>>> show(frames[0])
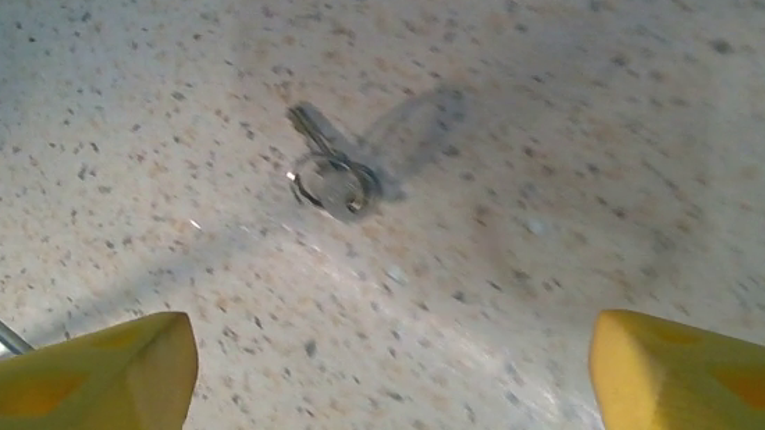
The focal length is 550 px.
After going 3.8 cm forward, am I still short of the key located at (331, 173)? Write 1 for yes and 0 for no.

1

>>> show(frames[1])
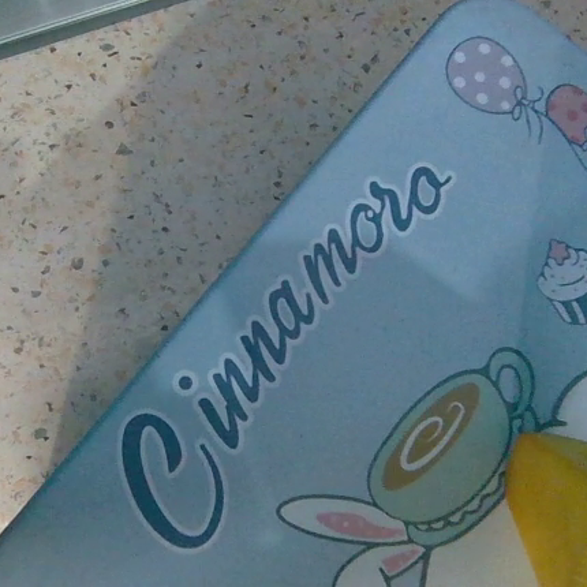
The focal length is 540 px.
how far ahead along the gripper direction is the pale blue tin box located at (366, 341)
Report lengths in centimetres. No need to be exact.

1 cm.

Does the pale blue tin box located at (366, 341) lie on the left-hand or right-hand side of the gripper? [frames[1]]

Right.

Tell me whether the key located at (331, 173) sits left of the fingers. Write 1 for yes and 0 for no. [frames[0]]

1

